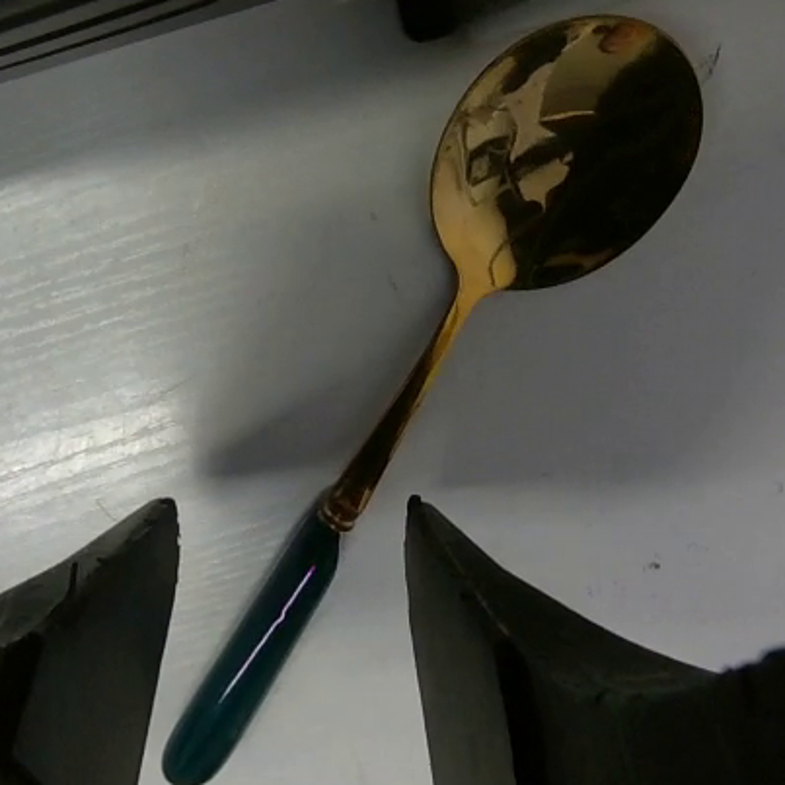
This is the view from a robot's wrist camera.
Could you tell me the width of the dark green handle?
13mm
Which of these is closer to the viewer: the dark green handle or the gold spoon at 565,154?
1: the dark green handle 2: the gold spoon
2
